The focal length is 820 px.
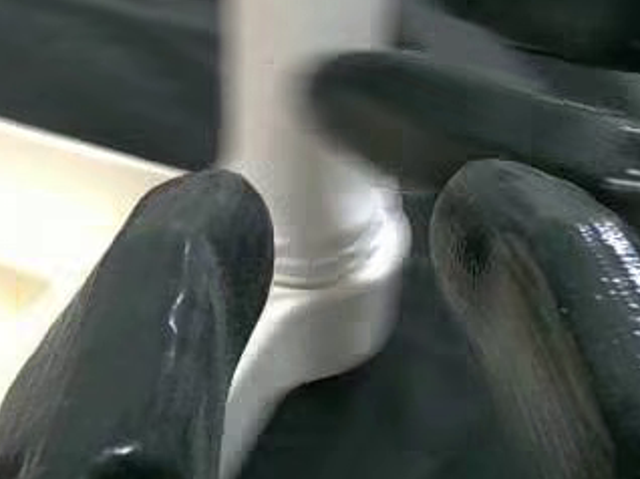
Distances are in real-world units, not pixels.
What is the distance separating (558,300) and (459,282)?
0.080 feet

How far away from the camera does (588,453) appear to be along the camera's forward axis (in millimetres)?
64

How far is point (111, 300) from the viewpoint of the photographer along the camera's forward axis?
0.067 meters

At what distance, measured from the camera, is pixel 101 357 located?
62 mm

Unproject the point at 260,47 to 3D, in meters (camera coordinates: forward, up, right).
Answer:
(0.192, 0.046, -0.014)

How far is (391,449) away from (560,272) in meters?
0.158

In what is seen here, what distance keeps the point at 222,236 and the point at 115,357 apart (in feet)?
0.071

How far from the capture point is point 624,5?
170 millimetres

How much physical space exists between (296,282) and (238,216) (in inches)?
5.20

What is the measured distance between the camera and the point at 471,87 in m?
0.159

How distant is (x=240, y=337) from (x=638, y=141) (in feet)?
0.299

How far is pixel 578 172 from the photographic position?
0.454 ft

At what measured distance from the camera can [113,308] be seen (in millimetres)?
66

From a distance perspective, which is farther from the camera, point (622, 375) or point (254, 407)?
point (254, 407)

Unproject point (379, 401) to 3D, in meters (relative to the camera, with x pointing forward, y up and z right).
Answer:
(0.230, -0.044, 0.016)

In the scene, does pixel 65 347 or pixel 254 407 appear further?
pixel 254 407

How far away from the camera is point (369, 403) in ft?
0.756

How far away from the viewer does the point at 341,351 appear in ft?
0.763

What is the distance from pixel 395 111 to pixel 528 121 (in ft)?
0.108

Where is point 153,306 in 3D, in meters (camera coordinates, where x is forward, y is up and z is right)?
(0.066, -0.005, -0.013)
